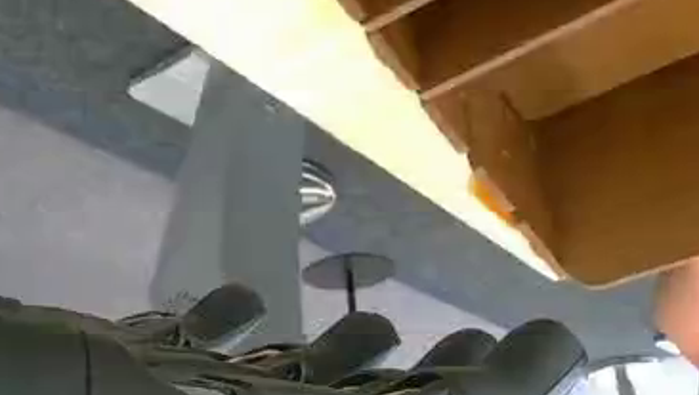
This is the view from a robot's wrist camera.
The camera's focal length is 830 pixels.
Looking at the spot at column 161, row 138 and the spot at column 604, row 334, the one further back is the spot at column 604, row 334.
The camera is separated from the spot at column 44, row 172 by 1.90 m.
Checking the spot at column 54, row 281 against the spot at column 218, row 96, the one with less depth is the spot at column 218, row 96.
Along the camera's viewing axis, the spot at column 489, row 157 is 0.24 m out.
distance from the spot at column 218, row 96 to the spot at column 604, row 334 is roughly 2.55 m
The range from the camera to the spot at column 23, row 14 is 1.41 m.
